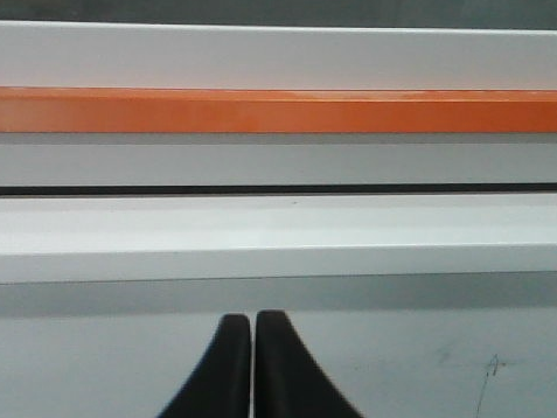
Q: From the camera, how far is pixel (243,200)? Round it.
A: Its depth is about 36 cm.
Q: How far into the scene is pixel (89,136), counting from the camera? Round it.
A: About 33 cm.
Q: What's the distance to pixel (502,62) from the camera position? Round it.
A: Around 36 cm.
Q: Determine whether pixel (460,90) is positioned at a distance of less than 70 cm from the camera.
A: Yep.
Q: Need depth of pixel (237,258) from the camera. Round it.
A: Looks like 32 cm.
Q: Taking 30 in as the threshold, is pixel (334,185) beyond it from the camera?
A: Nope.
